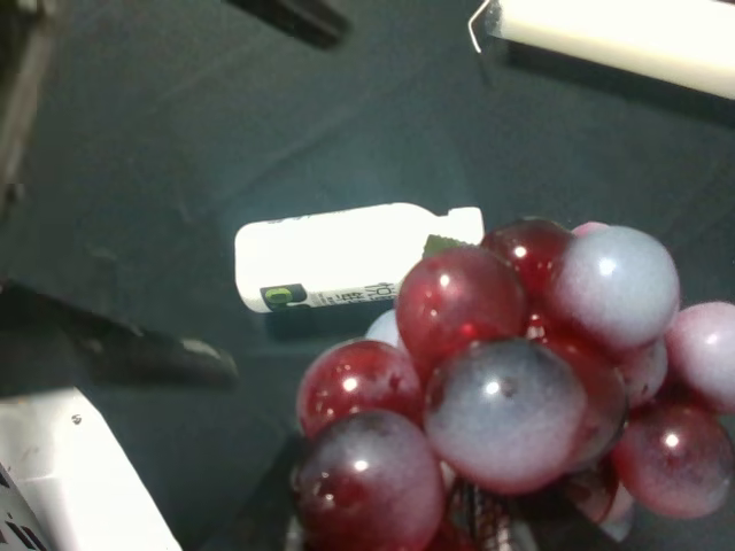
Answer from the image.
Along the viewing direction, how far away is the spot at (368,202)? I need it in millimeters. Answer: 452 mm
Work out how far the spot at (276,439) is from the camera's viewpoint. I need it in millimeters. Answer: 445 mm
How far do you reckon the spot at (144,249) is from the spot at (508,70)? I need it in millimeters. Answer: 271 mm
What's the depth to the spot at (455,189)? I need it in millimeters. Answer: 452 mm
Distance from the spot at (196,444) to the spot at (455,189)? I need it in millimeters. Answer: 234 mm
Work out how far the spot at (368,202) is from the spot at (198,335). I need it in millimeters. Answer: 144 mm
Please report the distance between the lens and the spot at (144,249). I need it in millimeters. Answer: 479 mm
